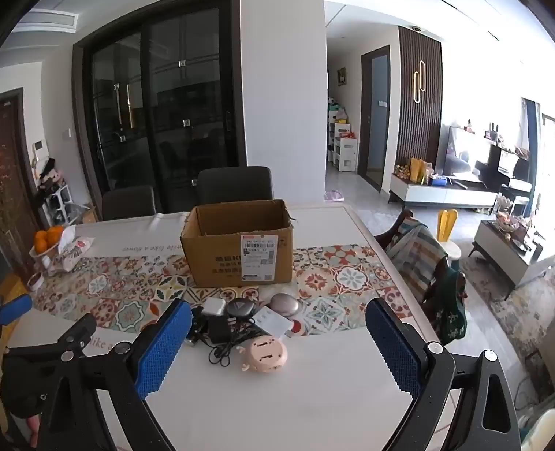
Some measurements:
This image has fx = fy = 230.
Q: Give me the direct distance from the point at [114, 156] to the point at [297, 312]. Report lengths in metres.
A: 2.12 m.
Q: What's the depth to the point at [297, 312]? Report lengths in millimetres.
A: 448 mm.
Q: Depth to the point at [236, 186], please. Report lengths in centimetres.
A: 104 cm.
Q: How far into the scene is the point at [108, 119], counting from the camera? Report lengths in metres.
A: 1.44 m.
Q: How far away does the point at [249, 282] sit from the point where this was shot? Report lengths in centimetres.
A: 51 cm.
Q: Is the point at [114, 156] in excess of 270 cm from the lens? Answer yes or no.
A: No.
